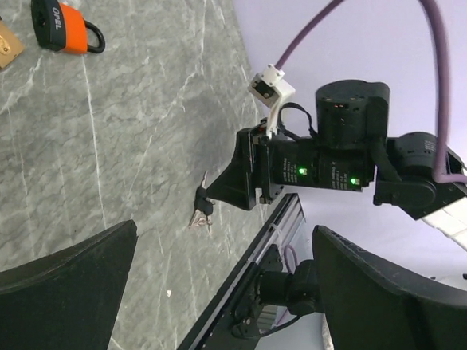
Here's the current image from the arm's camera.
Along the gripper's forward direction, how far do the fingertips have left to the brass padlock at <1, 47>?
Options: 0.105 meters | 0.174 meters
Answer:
0.174 meters
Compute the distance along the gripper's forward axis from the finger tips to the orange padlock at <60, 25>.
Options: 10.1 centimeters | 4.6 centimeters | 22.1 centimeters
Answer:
22.1 centimeters
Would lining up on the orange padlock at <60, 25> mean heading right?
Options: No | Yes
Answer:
No
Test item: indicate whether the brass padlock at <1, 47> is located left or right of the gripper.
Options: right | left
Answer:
left
